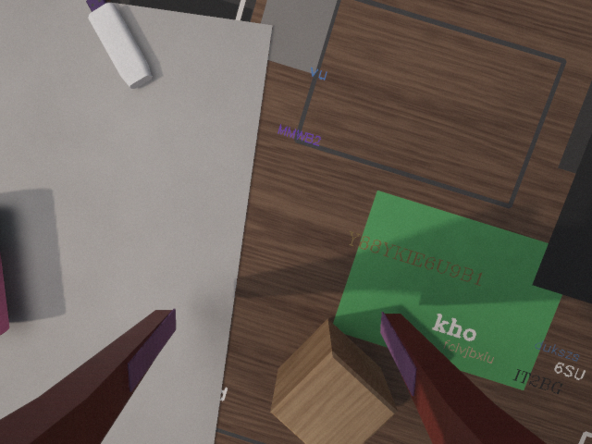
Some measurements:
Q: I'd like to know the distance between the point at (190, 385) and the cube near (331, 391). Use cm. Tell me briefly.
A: It comes to 8.0 cm.
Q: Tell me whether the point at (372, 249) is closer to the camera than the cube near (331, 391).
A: No
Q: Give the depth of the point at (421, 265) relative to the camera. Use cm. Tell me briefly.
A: Its depth is about 16.3 cm.
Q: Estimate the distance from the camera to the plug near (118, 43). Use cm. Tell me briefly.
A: The depth is 15.2 cm.
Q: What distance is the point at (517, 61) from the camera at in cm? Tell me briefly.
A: It's 15.2 cm away.
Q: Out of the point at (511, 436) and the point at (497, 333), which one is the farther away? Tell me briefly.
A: The point at (497, 333), by depth.
